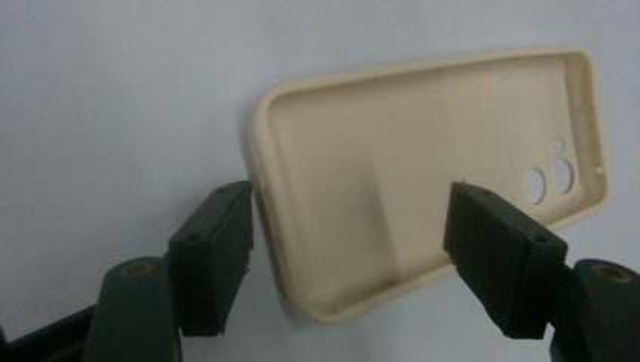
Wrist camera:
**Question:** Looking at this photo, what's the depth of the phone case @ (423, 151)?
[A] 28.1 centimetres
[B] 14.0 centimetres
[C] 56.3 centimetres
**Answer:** B

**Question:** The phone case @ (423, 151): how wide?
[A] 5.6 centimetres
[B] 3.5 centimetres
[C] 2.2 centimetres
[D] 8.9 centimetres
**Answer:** D

